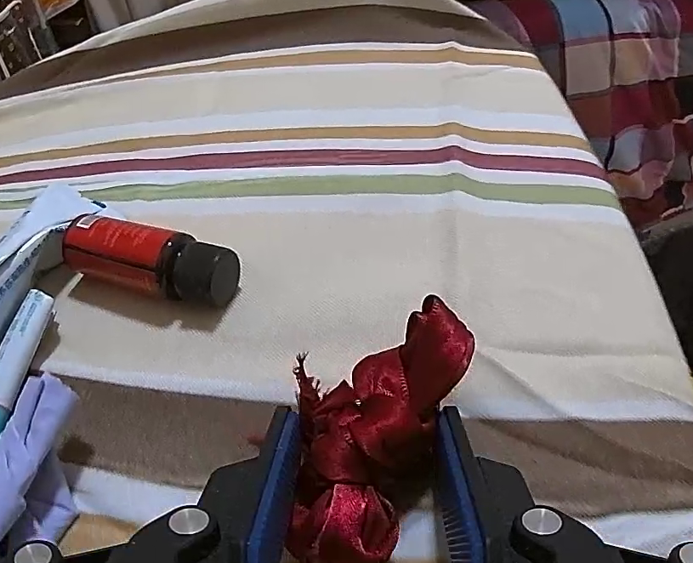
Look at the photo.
distant one of the white tube located at (14, 271), the scrunched dark red ribbon located at (376, 426): the white tube
true distance the red bottle located at (146, 254) to the scrunched dark red ribbon located at (376, 426): 10 centimeters
distance from camera to the lilac glove located at (19, 477): 11 centimeters
